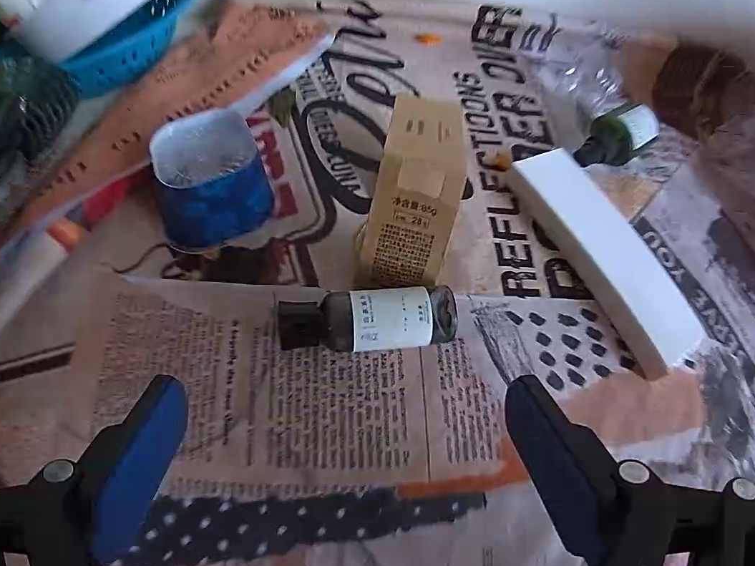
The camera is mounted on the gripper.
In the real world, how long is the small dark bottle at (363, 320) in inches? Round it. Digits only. 3
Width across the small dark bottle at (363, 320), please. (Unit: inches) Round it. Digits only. 1
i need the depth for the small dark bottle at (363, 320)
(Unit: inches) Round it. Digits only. 7
